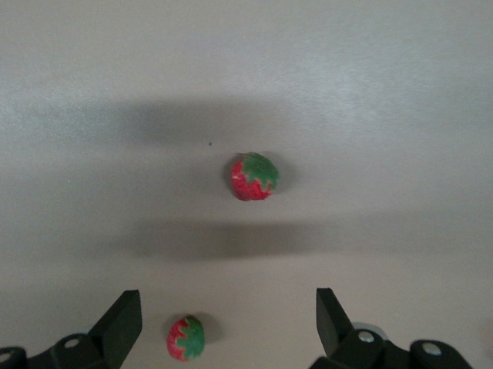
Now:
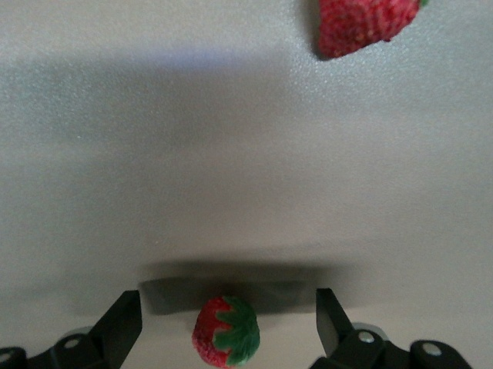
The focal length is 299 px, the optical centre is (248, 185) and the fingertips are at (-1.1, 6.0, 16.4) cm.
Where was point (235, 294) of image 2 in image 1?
[193, 318]
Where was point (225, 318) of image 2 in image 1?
[183, 331]
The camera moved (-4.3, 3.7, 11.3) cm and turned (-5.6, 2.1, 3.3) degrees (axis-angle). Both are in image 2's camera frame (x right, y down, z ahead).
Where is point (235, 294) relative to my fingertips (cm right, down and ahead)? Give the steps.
Same point in image 1: (193, 318)
Lens distortion: small
Without the rotation = (193, 318) rotated by (5.6, -2.1, -3.3) degrees = (191, 288)
Shift in x = 191 - 235 = -44 px
Pixels from centre = 191 - 248 = -57 px
Depth = (focal length * move right - pixels from centre * move ahead) / shift = (299 * (-4.3) - (-57) * 11.3) / (-44) = (-1285.7 - (-644.1)) / (-44) = -641.6 / (-44) = 14.6 cm
Right of the camera = (x - centre x) * depth / focal length = (235 - 248) * 14.6 / 299 = -0.6 cm
Down from the camera = (y - centre y) * depth / focal length = (294 - 185) * 14.6 / 299 = 5.3 cm
Offset = (right, down, depth) - fingertips = (-0.6, 5.3, 14.6) - (-1.1, 6.0, 16.4) = (0.5, -0.7, -1.8) cm
Between the fingers? yes
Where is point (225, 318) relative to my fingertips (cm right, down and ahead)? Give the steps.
Same point in image 1: (183, 331)
Lens distortion: small
Without the rotation = (183, 331) rotated by (5.6, -2.1, -3.3) degrees = (182, 301)
Shift in x = 182 - 225 = -43 px
Pixels from centre = 182 - 248 = -66 px
Depth = (focal length * move right - pixels from centre * move ahead) / shift = (299 * (-4.3) - (-66) * 11.3) / (-43) = (-1285.7 - (-745.8)) / (-43) = -539.9 / (-43) = 12.6 cm
Right of the camera = (x - centre x) * depth / focal length = (225 - 248) * 12.6 / 299 = -1.0 cm
Down from the camera = (y - centre y) * depth / focal length = (318 - 185) * 12.6 / 299 = 5.6 cm
Offset = (right, down, depth) - fingertips = (-1.0, 5.6, 12.6) - (-1.1, 6.0, 16.4) = (0.1, -0.4, -3.8) cm
Between the fingers? maybe
